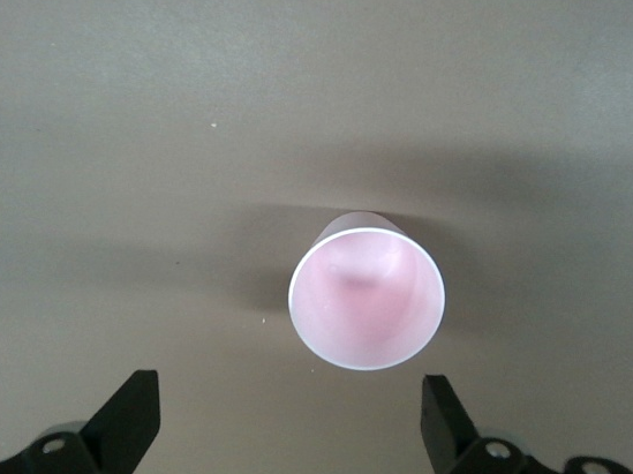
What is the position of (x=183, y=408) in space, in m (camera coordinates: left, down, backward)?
(0.102, 0.132, -0.345)

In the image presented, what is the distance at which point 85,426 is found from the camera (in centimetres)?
11.9

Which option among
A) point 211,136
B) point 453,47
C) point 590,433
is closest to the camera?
point 453,47

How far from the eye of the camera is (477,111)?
0.897 ft

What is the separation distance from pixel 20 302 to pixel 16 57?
17.1 cm

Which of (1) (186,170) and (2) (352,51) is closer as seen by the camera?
(2) (352,51)

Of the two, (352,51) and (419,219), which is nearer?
(352,51)

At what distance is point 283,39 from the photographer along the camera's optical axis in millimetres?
268

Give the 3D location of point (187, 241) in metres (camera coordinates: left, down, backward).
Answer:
(0.088, 0.003, -0.307)

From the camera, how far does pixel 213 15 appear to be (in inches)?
10.47

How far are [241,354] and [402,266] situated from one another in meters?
0.135

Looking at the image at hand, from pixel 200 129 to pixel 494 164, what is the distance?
0.620 feet

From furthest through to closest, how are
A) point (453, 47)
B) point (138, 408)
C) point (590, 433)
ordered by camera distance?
point (590, 433)
point (453, 47)
point (138, 408)

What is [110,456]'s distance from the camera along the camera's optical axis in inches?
4.72

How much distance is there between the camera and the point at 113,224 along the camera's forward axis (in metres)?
0.306

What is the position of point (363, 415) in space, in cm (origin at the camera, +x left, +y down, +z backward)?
(-3.6, 13.5, -33.9)

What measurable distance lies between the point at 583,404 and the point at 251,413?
24.7cm

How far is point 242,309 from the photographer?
1.047 ft

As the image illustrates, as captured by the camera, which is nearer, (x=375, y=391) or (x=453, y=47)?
(x=453, y=47)

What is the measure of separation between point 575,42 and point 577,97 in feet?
0.105

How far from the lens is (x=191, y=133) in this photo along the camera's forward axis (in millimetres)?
286

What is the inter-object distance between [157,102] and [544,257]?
27.3 centimetres

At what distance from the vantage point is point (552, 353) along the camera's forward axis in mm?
316
